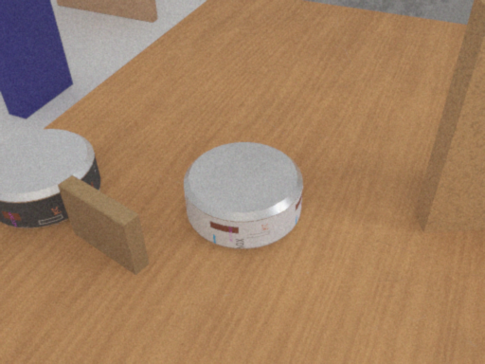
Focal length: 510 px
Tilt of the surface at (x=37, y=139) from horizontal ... 0 degrees
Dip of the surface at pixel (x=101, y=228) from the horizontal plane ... 90 degrees
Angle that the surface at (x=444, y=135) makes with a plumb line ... 0 degrees
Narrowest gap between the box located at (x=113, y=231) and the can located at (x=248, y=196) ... 4.0 cm
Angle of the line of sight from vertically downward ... 49 degrees
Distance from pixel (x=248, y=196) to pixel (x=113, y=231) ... 9.1 cm
